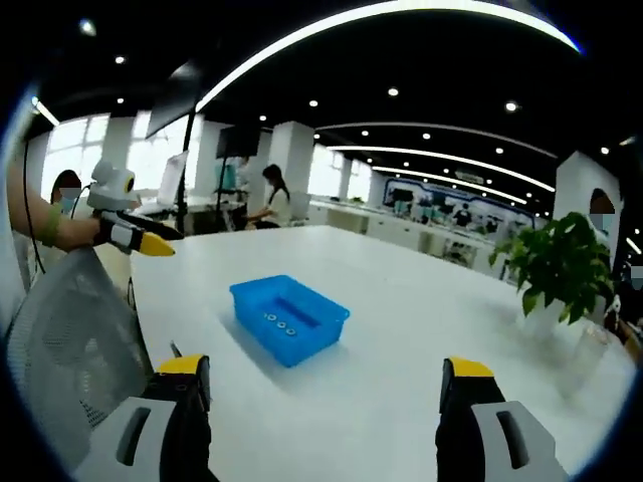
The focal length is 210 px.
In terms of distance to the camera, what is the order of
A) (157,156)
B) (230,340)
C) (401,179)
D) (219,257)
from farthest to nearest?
(401,179) > (157,156) > (219,257) > (230,340)

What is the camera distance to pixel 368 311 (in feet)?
1.37

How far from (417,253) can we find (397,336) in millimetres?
785

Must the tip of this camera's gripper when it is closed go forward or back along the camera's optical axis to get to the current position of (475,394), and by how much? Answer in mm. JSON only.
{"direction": "back", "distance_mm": 68}

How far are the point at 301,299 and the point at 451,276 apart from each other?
653mm

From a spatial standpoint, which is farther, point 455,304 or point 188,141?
point 188,141

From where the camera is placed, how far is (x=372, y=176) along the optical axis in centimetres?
577.3

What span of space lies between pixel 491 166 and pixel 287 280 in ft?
16.86

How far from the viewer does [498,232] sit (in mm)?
2393

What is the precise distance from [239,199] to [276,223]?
0.60 metres

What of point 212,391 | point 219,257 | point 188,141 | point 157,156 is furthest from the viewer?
point 157,156

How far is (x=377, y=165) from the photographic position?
5.68 meters

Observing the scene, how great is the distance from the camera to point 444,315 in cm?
42.8

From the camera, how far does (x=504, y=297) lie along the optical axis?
0.57m

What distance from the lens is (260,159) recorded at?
4445 millimetres

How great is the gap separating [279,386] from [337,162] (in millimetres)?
6085

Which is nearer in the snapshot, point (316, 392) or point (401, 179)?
point (316, 392)

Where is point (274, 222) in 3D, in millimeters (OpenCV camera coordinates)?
(-553, -387, 2287)

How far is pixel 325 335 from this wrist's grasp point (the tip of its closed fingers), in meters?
0.16

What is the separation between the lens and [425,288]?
57.6 cm

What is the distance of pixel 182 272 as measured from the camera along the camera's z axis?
43.6 cm

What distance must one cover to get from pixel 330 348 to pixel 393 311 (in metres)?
0.19

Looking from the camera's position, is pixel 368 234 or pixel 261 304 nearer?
pixel 261 304

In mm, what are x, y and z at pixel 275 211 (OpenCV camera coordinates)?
(-530, -498, 2222)

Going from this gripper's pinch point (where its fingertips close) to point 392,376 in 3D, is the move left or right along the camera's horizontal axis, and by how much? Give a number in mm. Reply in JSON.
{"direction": "right", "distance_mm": 89}

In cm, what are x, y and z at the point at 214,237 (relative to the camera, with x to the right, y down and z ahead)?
(-44.3, -8.0, 77.0)

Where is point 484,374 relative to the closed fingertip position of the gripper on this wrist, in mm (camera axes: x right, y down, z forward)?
(73, -5, -57)
